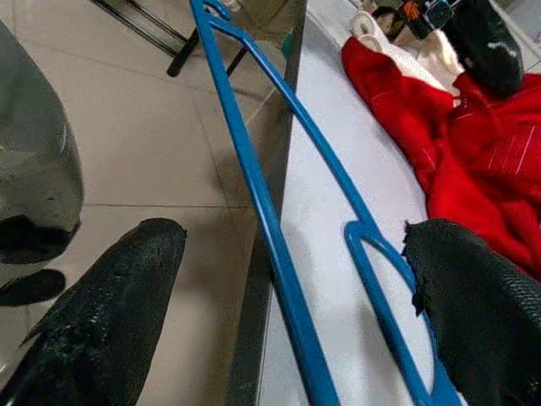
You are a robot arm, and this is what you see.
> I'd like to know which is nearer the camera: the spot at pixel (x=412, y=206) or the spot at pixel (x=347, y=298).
spot at pixel (x=347, y=298)
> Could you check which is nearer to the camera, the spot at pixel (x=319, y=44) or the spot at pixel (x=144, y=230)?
spot at pixel (x=144, y=230)
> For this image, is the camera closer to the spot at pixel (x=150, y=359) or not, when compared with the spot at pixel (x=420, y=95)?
Yep
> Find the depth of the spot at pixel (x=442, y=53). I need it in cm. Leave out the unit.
36.5
